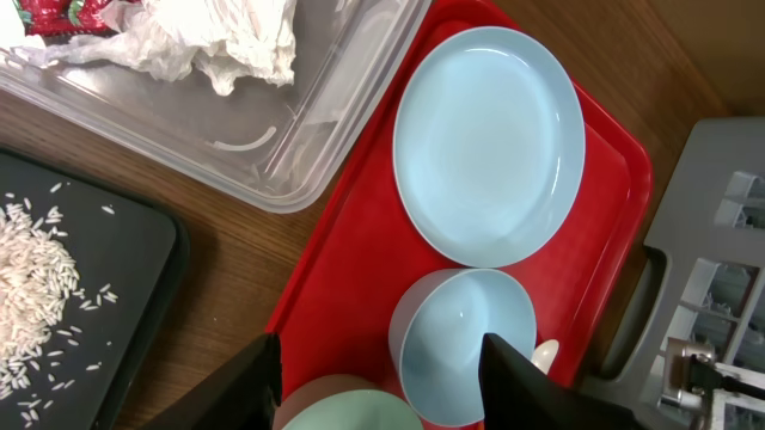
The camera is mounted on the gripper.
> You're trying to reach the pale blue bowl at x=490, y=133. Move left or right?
right
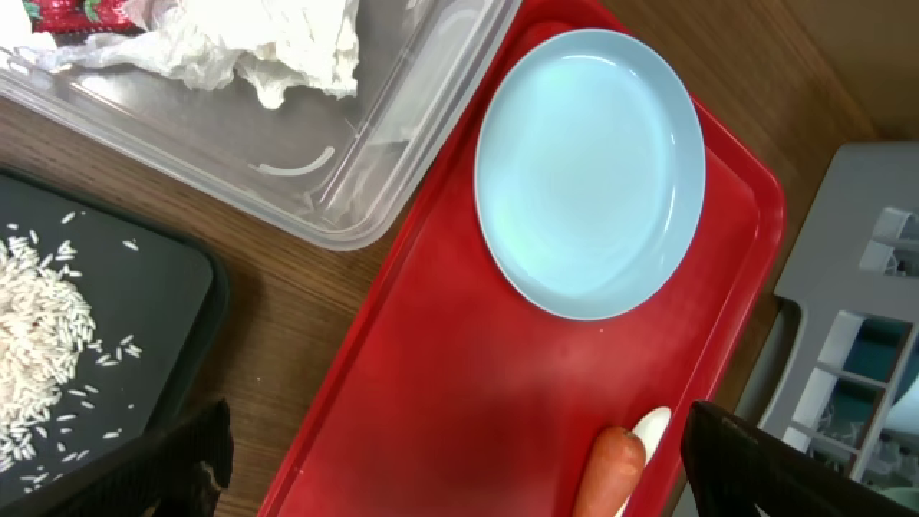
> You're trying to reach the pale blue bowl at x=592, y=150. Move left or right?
right
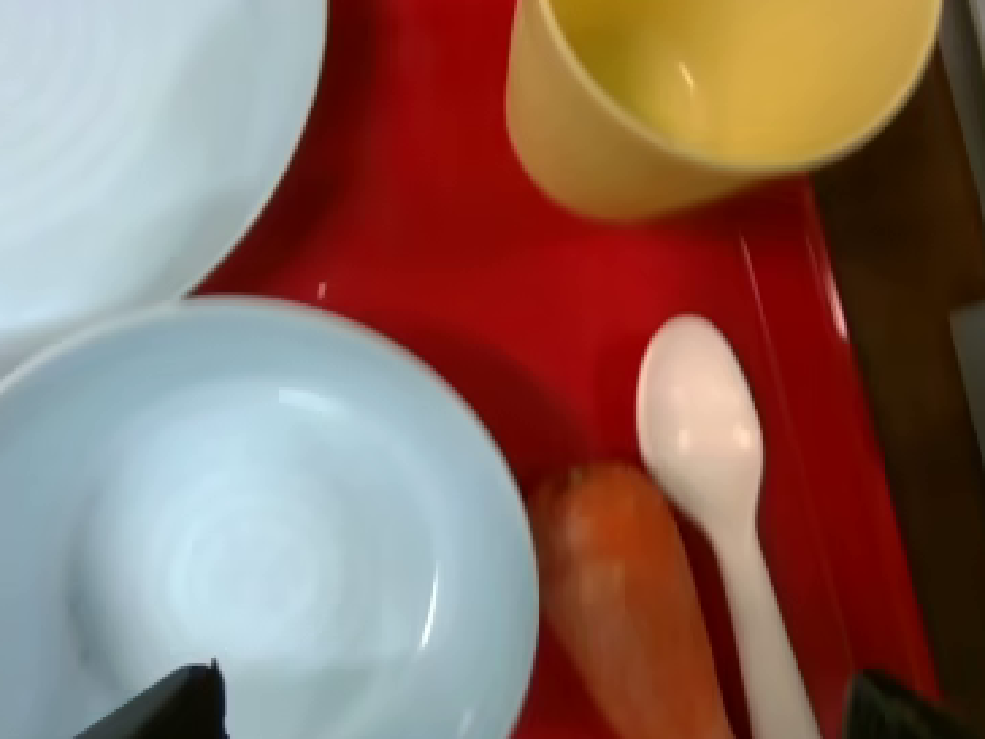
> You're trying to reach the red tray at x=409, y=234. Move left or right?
left
